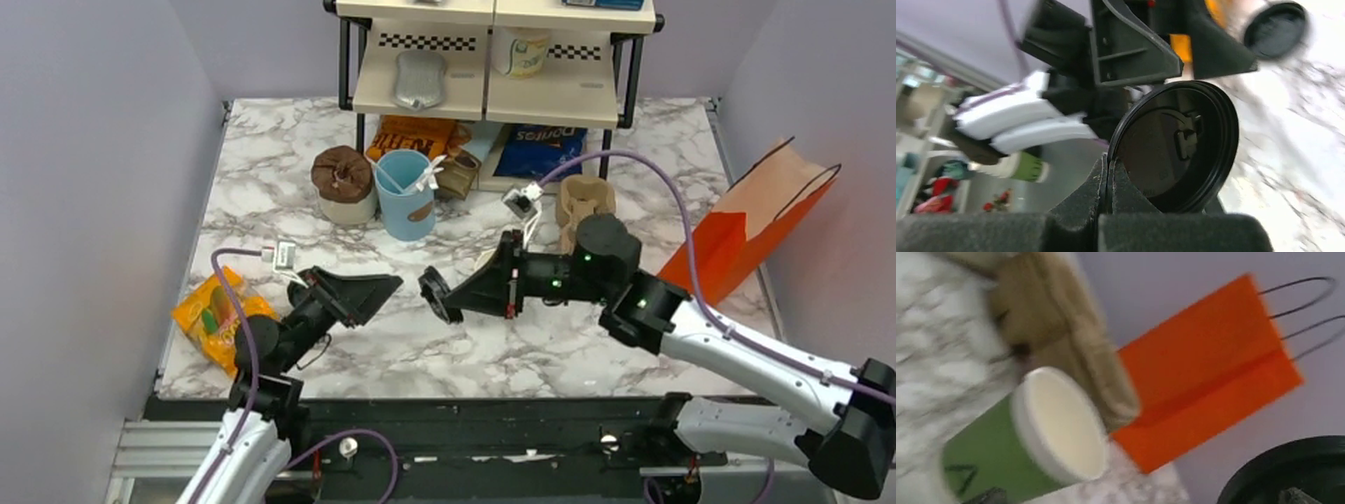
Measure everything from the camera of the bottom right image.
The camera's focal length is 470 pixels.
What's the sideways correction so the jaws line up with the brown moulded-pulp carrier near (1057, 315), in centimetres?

left 10.1 cm

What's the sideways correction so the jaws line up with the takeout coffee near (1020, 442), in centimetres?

left 8.7 cm

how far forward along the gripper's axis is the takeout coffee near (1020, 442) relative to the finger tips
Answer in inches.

around 4.7 in

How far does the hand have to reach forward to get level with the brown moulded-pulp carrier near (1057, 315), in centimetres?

around 32.9 cm

